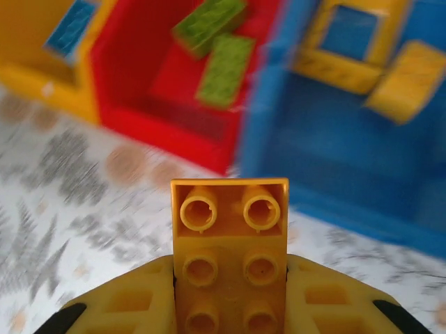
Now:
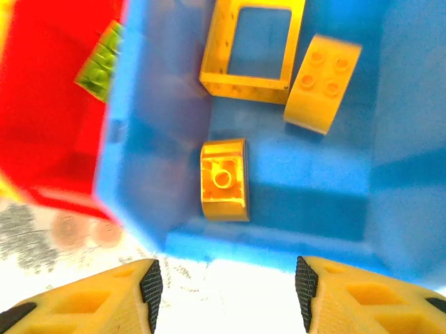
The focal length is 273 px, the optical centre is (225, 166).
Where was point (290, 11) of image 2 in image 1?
[378, 17]
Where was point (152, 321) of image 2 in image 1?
on the gripper
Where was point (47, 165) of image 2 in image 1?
[126, 98]
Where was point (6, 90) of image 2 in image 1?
[124, 12]
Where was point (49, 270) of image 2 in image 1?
[94, 203]
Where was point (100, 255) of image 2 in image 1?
[153, 196]
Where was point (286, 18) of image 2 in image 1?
[373, 22]
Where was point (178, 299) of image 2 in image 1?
hidden
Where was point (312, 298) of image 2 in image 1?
on the gripper
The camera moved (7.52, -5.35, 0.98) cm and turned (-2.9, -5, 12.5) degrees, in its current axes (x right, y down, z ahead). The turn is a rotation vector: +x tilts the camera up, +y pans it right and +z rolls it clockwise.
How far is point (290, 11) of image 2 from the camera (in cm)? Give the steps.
In image 1: (378, 17)
Lens distortion: small
Corrected for the turn = (378, 17) rotated by (2.9, 5, -12.5) degrees = (375, -45)
Disparity in x = 375 - 290 = 85 px
Pixels from centre = 375 - 225 = 150 px
Depth = (focal length × move right - pixels from centre × move ahead) / disparity = (273 × 7.52 - 150 × 0.98) / 85 = (2052.96 - 147) / 85 = 1905.96 / 85 = 22.4 cm
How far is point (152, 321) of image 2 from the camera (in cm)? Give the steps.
In image 1: it moves with the camera, so can't triangulate
Depth ≈ 8.4 cm
